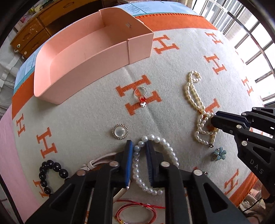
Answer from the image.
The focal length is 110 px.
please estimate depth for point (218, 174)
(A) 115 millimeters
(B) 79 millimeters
(A)
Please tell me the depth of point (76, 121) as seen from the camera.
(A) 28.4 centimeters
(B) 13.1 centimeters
(B)
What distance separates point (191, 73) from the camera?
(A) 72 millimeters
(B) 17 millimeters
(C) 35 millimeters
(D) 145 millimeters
(D)
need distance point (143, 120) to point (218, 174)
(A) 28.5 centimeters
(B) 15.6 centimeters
(B)
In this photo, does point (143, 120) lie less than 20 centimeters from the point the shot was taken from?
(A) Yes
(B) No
(A)
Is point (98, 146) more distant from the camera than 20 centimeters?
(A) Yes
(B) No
(B)
